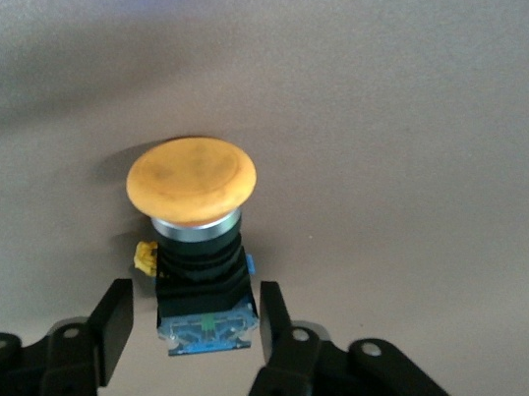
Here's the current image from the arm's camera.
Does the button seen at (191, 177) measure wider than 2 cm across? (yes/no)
Yes

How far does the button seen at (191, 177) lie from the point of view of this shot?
0.111 m, roughly.

